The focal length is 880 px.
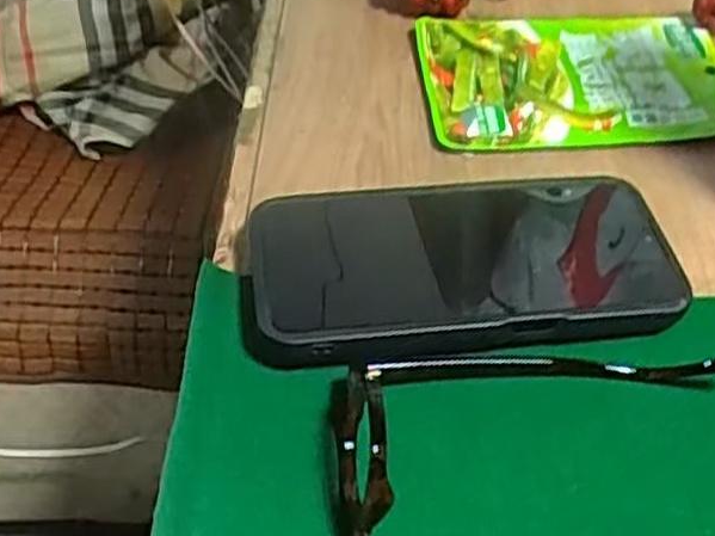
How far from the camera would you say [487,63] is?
1.501ft

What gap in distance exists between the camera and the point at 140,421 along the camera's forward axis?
881 mm

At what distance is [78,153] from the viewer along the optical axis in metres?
0.976

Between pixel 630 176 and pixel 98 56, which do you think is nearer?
pixel 630 176

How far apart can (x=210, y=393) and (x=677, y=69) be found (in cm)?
30.0

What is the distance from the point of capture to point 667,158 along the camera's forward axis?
424 mm

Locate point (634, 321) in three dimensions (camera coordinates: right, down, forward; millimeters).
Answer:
(106, 21, 338)

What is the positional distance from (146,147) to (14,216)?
0.178 metres

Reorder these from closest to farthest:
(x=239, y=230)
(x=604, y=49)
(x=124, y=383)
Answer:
(x=239, y=230) → (x=604, y=49) → (x=124, y=383)

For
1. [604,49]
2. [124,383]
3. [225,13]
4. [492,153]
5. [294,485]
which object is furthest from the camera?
[225,13]

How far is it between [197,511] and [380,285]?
17.6 centimetres

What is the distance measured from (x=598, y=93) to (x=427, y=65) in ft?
0.287

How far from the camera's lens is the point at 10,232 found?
0.840m

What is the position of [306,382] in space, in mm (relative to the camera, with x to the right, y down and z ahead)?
(-19, 42, 324)

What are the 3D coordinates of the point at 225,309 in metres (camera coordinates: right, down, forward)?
(-0.051, 0.016, 0.339)

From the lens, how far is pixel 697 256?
14.86 inches

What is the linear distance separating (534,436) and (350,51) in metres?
0.244

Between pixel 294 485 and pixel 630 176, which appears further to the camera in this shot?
pixel 630 176

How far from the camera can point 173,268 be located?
87.6 centimetres

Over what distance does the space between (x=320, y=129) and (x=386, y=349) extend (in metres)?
0.143

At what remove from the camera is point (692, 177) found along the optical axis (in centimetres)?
41.7

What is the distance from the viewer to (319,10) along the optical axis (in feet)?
1.628
